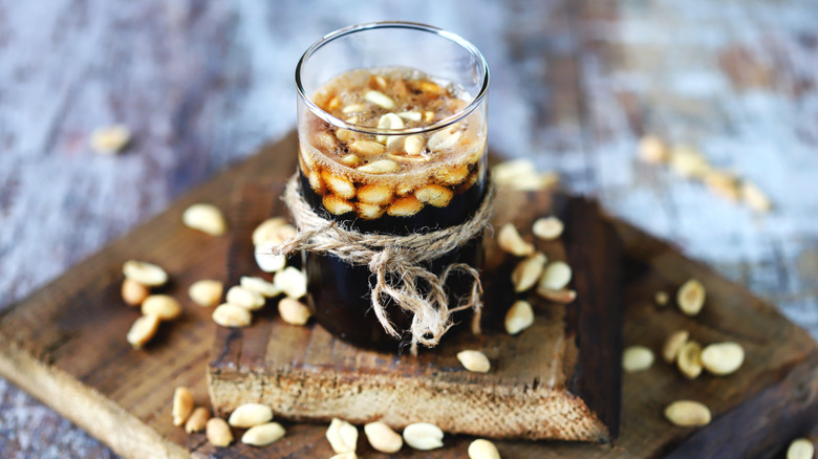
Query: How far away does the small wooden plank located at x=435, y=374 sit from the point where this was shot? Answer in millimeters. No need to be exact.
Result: approximately 493 millimetres
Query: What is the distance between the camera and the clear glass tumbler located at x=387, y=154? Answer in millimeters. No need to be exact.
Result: approximately 451 millimetres
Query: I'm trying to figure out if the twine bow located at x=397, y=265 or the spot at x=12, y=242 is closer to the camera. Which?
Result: the twine bow located at x=397, y=265
